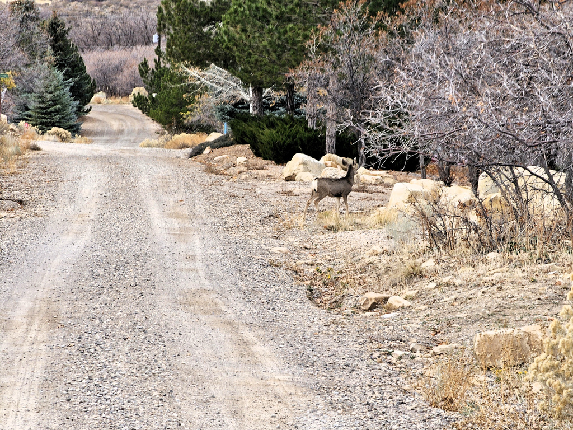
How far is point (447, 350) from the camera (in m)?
35.452
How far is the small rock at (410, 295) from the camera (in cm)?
3800.0
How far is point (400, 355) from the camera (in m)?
28.762
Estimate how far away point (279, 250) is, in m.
55.945
